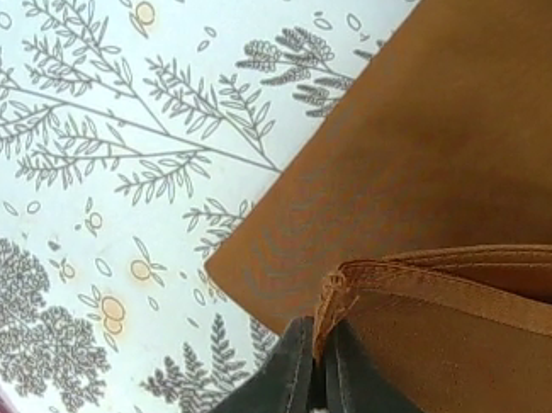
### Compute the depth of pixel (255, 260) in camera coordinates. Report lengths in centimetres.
23.8 centimetres.

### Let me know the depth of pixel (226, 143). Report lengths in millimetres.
240 millimetres.

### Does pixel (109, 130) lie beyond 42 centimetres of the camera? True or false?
False.

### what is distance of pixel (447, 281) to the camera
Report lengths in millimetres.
199 millimetres.

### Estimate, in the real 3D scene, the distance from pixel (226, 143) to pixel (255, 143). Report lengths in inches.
0.4 inches.

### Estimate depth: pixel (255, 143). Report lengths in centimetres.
23.6 centimetres.

